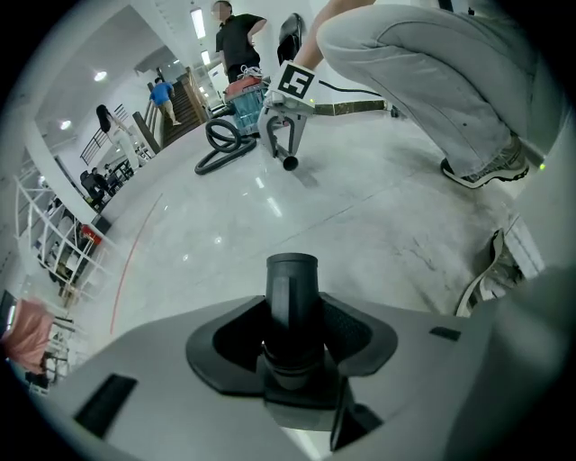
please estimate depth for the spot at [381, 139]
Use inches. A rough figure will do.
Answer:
About 17 in.
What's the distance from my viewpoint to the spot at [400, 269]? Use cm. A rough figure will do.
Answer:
About 16 cm.
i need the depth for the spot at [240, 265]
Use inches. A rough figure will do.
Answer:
About 9 in.
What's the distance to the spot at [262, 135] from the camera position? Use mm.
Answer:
About 266 mm.
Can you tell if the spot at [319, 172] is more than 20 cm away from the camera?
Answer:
Yes.
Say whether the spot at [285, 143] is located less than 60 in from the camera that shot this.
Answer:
Yes.
